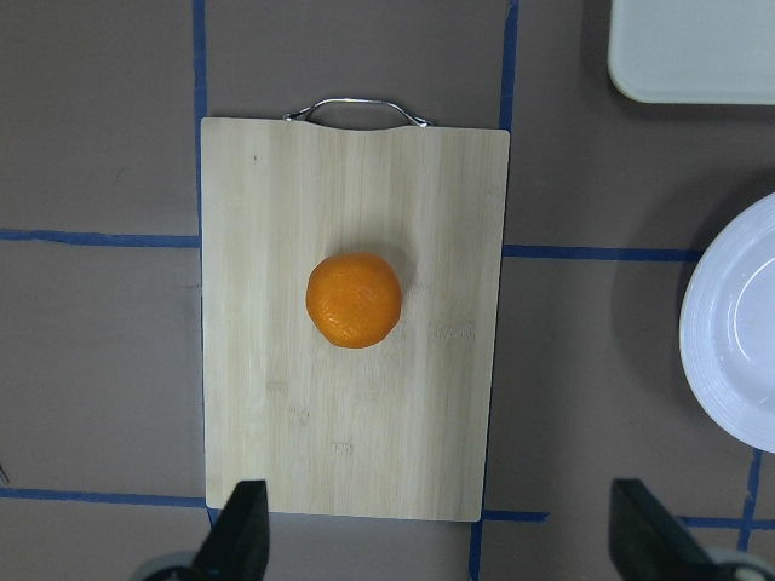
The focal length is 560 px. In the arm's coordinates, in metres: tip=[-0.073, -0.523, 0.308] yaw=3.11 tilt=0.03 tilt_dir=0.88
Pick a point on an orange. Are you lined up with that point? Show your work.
Orange: pixel (351, 299)
Spot straight below the gripper: (414, 313)
Gap right in the image ≈ -0.045 m
Gap up in the image ≈ 0.023 m
Image right, in the arm's axes = (cos(yaw), sin(yaw)) = (cos(3.11), sin(3.11)) = (-1.000, 0.032)
Image up, in the arm's axes = (-sin(yaw), cos(yaw)) = (-0.032, -1.000)
Move = gap right × image right + gap up × image up = -0.045 × (-1.000, 0.032) + 0.023 × (-0.032, -1.000) = (0.044, -0.024) m
Target = tip + move = (-0.073, -0.523) + (0.044, -0.024) = (-0.029, -0.547) m
Distance to move = √(0.044² + (-0.024)²) = 0.050 m
Lined up (within 0.02 m)? 0.050 ≥ 0.02, so no
